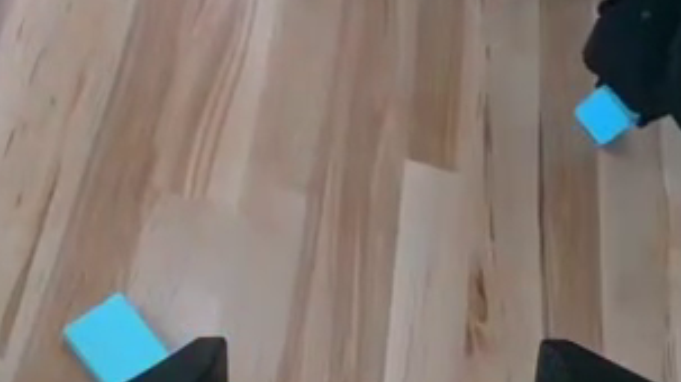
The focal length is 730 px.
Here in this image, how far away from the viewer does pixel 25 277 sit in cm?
32.3

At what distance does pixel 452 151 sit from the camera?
1.418ft

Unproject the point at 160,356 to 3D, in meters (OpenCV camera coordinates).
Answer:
(-0.079, 0.073, 0.314)

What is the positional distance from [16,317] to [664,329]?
1.167 feet

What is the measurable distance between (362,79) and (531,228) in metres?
0.131

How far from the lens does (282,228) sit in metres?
0.376

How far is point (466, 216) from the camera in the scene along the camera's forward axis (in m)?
0.416

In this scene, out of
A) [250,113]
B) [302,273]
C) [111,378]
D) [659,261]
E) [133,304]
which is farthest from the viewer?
[659,261]

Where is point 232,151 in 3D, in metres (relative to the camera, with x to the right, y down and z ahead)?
(-0.057, -0.020, 0.384)

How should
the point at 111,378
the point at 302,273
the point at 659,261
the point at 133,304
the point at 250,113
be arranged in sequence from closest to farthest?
1. the point at 111,378
2. the point at 133,304
3. the point at 302,273
4. the point at 250,113
5. the point at 659,261

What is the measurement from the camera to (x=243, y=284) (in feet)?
1.167

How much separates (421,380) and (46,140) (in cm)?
22.0

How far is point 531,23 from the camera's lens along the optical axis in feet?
1.633

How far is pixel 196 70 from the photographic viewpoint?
39.7 cm

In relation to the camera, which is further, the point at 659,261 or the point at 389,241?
the point at 659,261

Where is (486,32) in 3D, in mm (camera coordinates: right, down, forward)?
(94, -101, 481)

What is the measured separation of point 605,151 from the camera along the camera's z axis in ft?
1.552

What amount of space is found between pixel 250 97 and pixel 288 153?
0.038 meters

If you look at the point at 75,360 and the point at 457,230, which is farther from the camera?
the point at 457,230

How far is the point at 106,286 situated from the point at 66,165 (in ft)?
0.211

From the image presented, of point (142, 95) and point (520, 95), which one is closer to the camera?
point (142, 95)

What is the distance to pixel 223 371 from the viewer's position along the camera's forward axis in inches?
3.92

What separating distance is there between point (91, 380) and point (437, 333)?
0.570 ft
